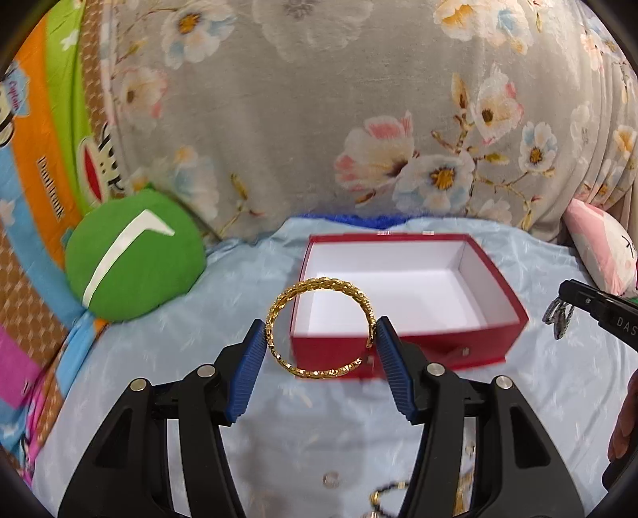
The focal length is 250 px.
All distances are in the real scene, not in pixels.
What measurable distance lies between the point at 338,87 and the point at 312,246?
1.025 feet

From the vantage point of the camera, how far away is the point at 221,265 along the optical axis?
529 millimetres

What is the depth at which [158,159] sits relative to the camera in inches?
17.70

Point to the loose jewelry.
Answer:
(388, 488)

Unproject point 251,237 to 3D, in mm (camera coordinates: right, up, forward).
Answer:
(-172, 54, 611)

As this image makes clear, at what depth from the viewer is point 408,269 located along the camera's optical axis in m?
0.480

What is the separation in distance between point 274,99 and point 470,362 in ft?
1.805

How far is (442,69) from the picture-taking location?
0.331 meters

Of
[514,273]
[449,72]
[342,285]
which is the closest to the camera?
[342,285]

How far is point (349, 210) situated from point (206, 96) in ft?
1.367

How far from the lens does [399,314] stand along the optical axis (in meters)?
0.392

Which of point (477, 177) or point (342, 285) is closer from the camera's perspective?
point (342, 285)

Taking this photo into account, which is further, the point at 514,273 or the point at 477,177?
the point at 477,177

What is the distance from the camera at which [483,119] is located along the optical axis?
1.281 ft

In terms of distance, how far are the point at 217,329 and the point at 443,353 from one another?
351mm

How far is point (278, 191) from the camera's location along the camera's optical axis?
535 millimetres

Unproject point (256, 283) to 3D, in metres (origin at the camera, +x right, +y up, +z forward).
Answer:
(-0.124, -0.049, 0.482)

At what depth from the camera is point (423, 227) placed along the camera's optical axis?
517 millimetres
